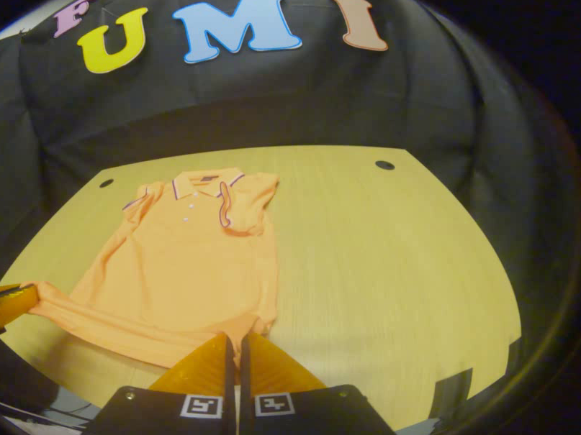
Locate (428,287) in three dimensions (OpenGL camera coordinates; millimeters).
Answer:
(215, -109, -287)

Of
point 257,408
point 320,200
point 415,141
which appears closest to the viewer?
point 257,408

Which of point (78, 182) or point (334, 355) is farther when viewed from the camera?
point (78, 182)

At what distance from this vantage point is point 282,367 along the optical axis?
9.3 centimetres

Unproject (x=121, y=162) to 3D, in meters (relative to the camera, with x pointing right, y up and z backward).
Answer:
(-0.609, 0.253, -0.666)

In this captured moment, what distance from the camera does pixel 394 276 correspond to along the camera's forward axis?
308 mm

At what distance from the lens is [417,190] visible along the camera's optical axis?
0.491 meters

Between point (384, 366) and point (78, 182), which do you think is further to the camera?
point (78, 182)

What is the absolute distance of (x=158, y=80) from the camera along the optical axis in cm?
51.5

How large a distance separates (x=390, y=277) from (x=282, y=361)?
0.838 ft

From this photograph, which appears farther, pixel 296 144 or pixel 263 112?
pixel 296 144

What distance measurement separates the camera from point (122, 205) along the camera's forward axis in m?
0.448

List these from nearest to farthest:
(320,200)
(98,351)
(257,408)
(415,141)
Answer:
1. (257,408)
2. (98,351)
3. (320,200)
4. (415,141)

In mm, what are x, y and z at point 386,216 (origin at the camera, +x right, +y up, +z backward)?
(185, 5, -414)

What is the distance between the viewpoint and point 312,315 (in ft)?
0.856

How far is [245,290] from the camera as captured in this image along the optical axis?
0.283m

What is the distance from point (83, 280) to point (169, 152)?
1.837 ft

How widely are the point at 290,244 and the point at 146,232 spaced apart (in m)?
0.263

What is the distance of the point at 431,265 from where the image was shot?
0.320m

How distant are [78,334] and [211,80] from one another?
0.739m

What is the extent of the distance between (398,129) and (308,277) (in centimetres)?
64.7

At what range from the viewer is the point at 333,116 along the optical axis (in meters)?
0.634

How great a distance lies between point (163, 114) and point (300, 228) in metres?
0.602
